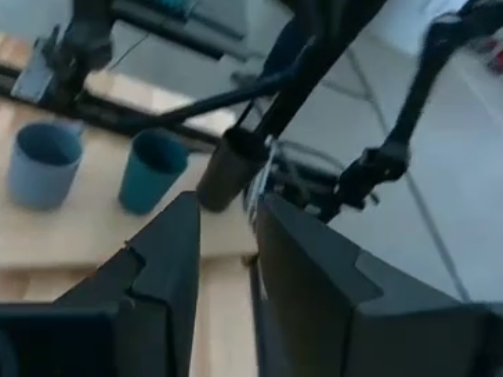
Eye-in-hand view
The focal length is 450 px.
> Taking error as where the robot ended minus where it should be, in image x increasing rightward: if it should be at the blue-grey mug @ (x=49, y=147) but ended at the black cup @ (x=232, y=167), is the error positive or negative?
positive
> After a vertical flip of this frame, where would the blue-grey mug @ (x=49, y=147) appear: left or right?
left
